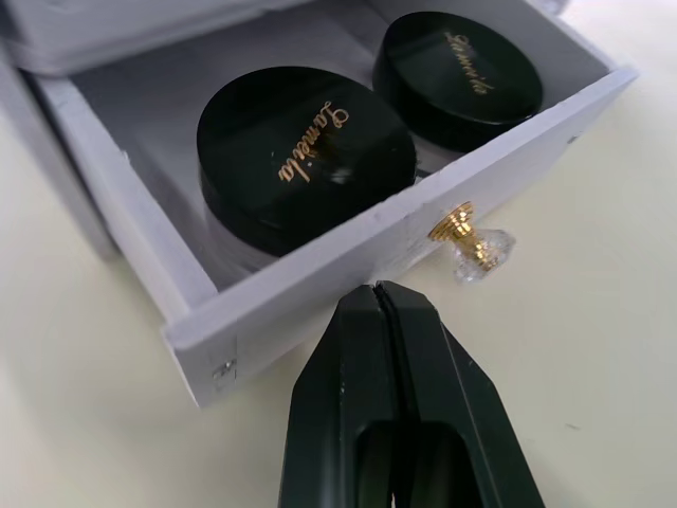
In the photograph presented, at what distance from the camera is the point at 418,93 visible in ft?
0.347

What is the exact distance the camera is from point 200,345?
63 millimetres

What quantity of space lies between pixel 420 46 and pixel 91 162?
0.088 metres

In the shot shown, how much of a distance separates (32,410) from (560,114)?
0.492 feet

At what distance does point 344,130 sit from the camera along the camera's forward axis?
0.094 meters

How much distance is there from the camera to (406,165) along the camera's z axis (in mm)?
94

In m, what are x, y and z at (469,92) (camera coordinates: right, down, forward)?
(0.034, -0.042, 0.109)

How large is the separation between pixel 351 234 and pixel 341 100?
0.041 m

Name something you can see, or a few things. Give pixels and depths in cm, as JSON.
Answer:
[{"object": "gold knob", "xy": [471, 234], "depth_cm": 9.6}]

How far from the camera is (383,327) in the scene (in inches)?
2.92

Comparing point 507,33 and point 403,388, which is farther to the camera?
point 507,33

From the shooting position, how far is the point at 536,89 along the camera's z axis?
0.115 m

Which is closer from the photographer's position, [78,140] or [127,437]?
[78,140]

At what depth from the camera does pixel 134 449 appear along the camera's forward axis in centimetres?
10.3

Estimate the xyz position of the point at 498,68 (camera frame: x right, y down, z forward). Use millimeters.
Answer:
(45, -51, 115)

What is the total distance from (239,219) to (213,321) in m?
0.027

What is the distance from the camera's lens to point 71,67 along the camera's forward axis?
7.9 centimetres

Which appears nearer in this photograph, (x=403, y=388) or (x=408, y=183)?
(x=403, y=388)
